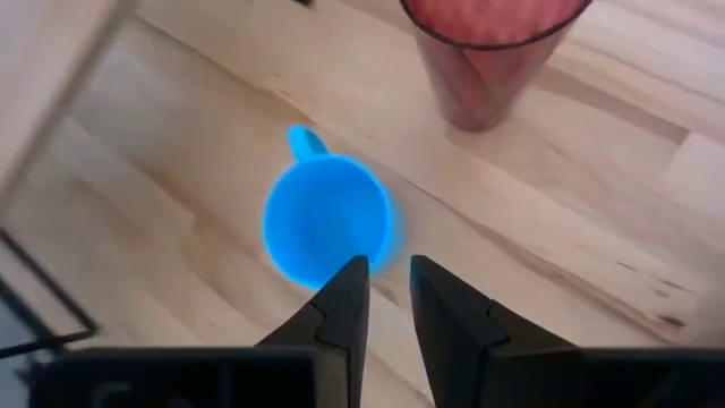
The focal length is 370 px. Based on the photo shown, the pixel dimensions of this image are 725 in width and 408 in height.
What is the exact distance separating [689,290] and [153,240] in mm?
451

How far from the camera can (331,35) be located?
346mm

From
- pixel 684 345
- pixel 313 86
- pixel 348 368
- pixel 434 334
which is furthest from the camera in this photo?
pixel 313 86

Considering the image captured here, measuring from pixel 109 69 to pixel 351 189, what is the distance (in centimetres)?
32.0

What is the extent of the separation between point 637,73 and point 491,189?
14.1 cm

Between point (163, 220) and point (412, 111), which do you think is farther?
point (163, 220)

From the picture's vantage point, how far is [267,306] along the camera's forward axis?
0.33m

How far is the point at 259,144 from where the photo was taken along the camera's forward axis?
350mm

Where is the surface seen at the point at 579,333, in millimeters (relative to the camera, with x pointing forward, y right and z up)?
(267, 160, -93)

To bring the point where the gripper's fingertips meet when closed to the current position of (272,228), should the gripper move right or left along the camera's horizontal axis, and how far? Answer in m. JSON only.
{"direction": "left", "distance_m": 0.067}

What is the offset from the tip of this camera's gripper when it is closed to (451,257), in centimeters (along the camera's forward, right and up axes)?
(18.6, 6.2, -2.3)

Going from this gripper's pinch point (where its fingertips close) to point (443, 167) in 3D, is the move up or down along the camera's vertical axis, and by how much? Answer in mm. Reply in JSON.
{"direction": "up", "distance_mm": 51}

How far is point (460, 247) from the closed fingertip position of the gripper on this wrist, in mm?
198

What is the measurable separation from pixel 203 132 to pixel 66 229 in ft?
0.62

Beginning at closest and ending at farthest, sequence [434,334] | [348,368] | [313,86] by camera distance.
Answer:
[348,368]
[434,334]
[313,86]

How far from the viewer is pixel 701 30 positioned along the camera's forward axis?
0.28 metres

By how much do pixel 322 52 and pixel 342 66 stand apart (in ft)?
0.09

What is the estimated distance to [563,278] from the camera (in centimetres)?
27.4

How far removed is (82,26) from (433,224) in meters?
0.46

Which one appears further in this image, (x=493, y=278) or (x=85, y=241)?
(x=85, y=241)

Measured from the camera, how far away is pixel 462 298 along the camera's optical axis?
0.08 meters

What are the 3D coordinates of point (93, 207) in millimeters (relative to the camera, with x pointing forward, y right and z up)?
(388, -285, -2)

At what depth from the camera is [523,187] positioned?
0.948ft

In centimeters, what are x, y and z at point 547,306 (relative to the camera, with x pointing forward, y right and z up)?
(27.4, 14.0, -7.5)

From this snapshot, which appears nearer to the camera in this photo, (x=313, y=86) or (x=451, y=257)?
(x=451, y=257)

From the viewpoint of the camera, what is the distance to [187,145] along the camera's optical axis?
1.214 feet

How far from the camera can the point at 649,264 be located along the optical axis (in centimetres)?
26.2
